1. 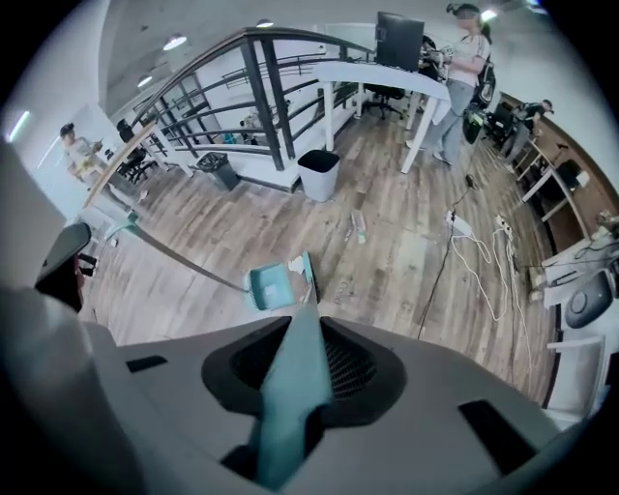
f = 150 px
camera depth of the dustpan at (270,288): 0.785 m.
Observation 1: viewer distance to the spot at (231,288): 0.805 m.
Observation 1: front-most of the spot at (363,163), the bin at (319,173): The bin at (319,173).
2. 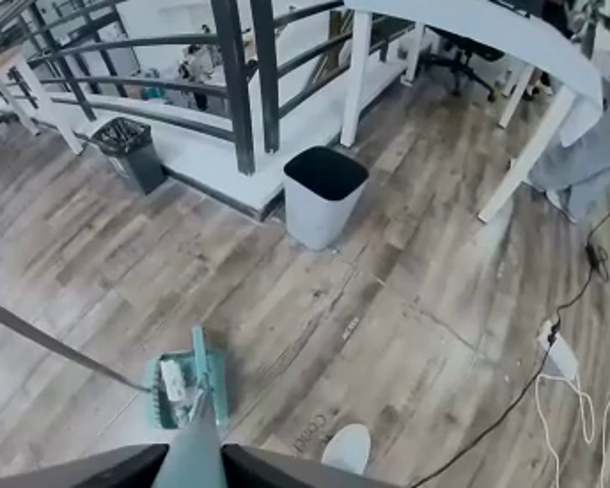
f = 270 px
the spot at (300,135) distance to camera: 1.279 m.
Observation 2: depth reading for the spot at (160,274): 0.893 m.
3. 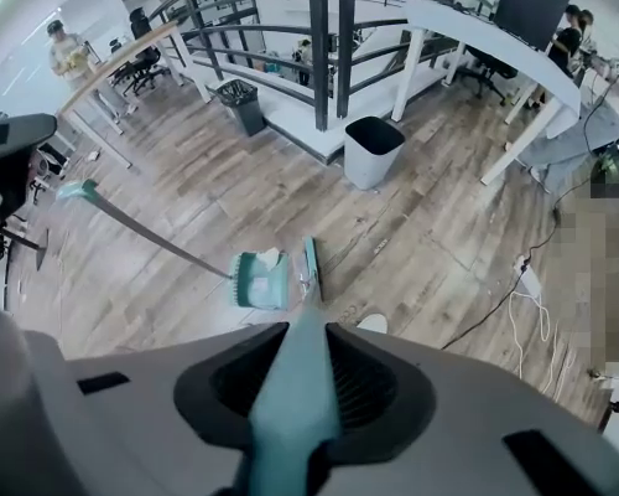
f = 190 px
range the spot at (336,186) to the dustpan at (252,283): 0.617 m.
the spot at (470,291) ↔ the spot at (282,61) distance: 1.449 m.
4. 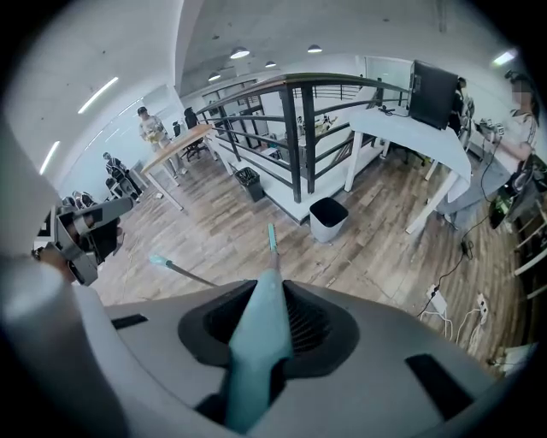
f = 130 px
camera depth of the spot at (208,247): 1.172 m.
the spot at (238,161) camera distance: 1.906 m.
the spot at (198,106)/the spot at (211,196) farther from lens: The spot at (198,106).
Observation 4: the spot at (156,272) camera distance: 1.106 m.
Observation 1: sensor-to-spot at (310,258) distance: 0.837 m.
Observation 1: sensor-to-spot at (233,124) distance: 4.035 m.
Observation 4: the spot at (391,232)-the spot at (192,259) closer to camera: The spot at (391,232).
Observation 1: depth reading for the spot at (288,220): 0.956 m.
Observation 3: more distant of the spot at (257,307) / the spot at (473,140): The spot at (473,140).
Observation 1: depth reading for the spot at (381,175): 1.065 m.
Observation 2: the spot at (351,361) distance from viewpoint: 0.802 m.
